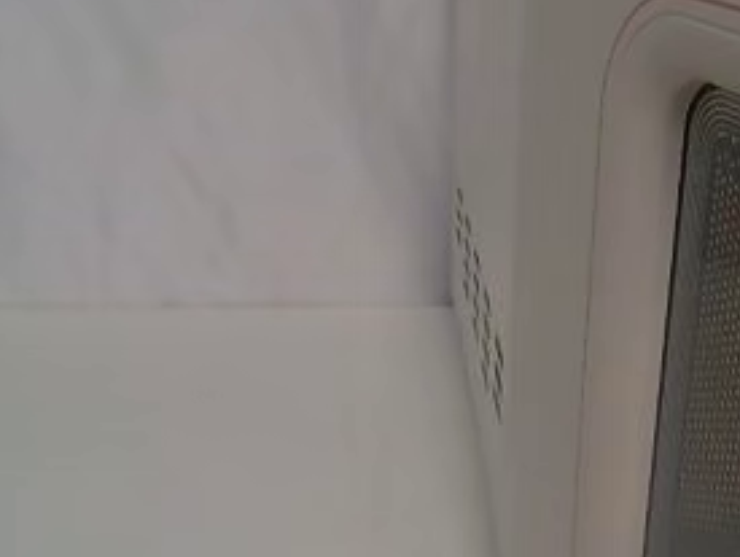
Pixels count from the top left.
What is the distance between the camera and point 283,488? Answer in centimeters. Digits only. 41.9
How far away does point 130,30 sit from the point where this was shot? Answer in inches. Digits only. 20.5
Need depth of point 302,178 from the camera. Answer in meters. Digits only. 0.550
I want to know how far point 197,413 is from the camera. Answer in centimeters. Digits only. 47.3
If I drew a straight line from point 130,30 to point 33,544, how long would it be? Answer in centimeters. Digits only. 24.7
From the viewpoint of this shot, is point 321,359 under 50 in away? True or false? True
